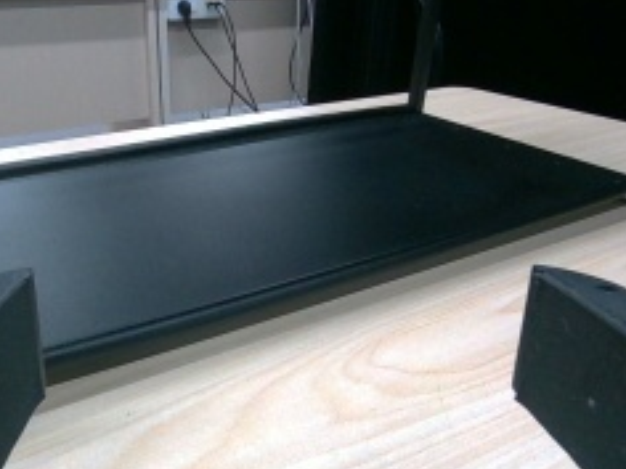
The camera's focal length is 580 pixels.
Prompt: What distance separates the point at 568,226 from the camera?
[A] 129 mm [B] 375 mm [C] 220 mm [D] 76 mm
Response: B

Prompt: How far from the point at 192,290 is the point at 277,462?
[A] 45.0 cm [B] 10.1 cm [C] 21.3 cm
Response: B

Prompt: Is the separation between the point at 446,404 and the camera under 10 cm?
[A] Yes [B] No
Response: B

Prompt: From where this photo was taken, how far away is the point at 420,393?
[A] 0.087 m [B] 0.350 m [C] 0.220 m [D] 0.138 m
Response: C

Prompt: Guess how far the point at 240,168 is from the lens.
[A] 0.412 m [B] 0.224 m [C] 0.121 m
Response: A

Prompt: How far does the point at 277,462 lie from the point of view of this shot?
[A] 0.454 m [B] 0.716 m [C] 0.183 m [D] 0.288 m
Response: C

